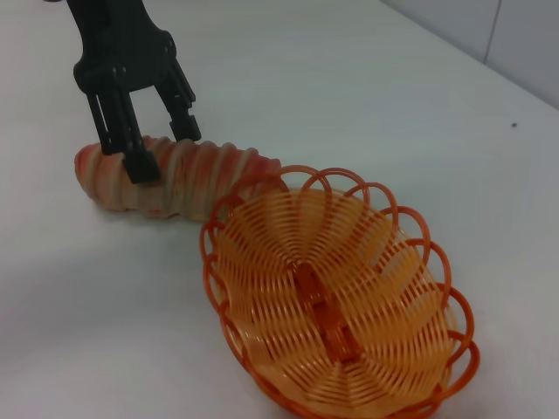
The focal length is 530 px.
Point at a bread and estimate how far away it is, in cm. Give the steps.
Pixel: (219, 175)
Edge pixels: (171, 216), (179, 142)
Size in the image = √((179 - 171)² + (216 - 142)²) = 74 px
Physical size ≈ 5.3 cm
Depth = focal length · physical size / size in the image = 530 · 5.3 / 74 = 38.0 cm
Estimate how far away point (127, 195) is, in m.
0.37
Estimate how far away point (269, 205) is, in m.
0.33
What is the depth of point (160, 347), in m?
0.29
